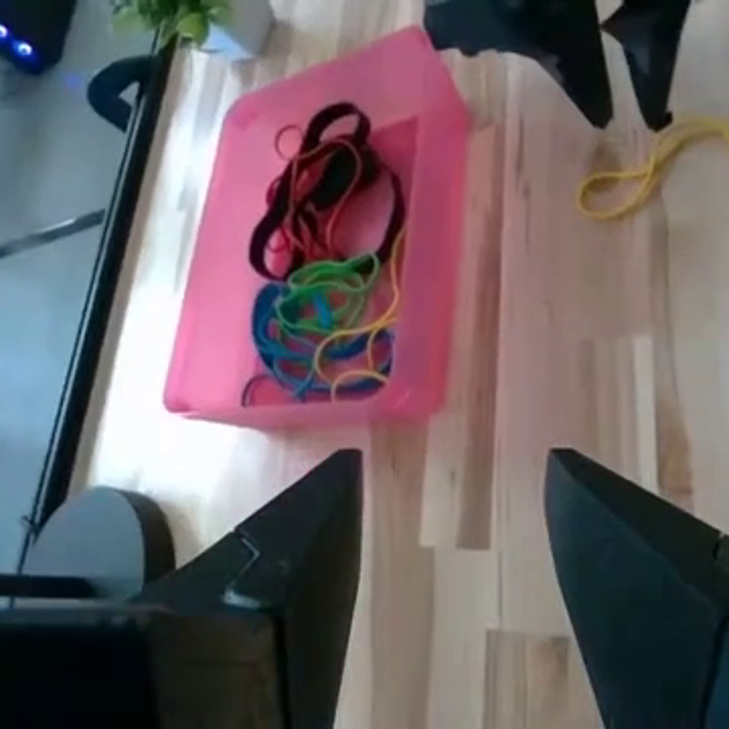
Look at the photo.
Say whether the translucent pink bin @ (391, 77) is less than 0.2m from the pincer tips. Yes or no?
no
